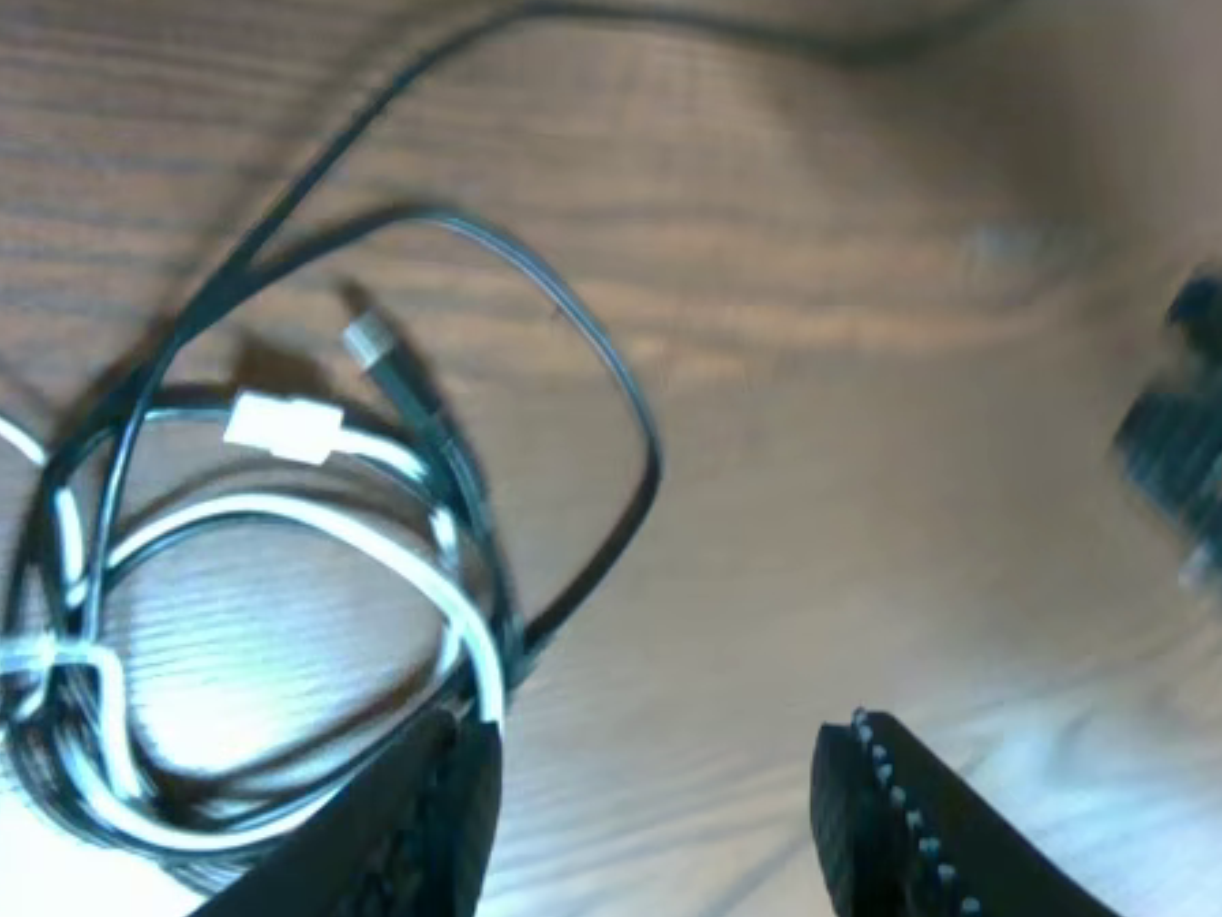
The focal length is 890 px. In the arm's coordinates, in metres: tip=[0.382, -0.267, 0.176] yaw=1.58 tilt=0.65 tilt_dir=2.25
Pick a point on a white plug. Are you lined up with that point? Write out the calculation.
White plug: at (282, 424)
Where the gripper would land, going straight down: (331, 529)
Error right in the picture ~ -0.014 m
Error up in the picture ~ 0.030 m
Picture right, in the arm's axes = (cos(yaw), sin(yaw)) = (cos(1.58), sin(1.58)) = (-0.009, 1.000)
Picture up, in the arm's axes = (-sin(yaw), cos(yaw)) = (-1.000, -0.009)
Move = error right * picture right + error up * picture up = -0.014 * (-0.009, 1.000) + 0.030 * (-1.000, -0.009) = (-0.030, -0.014) m
New position = tip + move = (0.382, -0.267) + (-0.030, -0.014) = (0.352, -0.281) m
Length of the move = sqrt((-0.030)**2 + (-0.014)**2) = 0.033 m
Lined up (within 0.02 m)? 0.033 >= 0.02, so no
